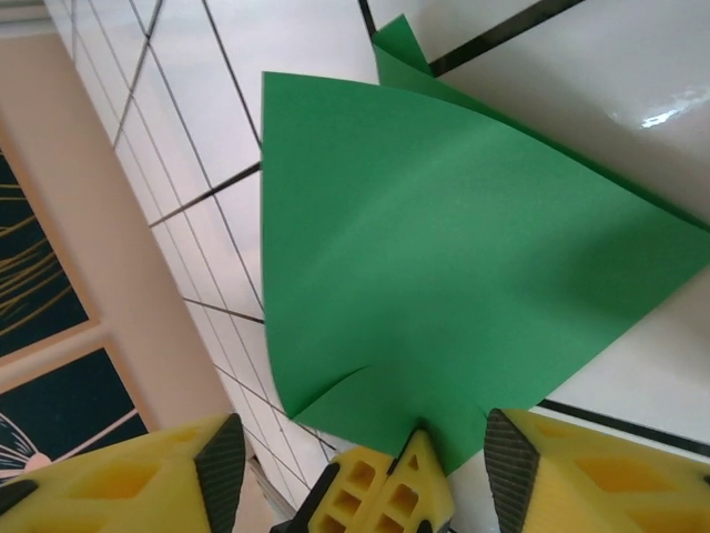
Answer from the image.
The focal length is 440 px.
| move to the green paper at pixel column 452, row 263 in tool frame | 26 mm to the right, 18 mm up, 46 mm forward. |
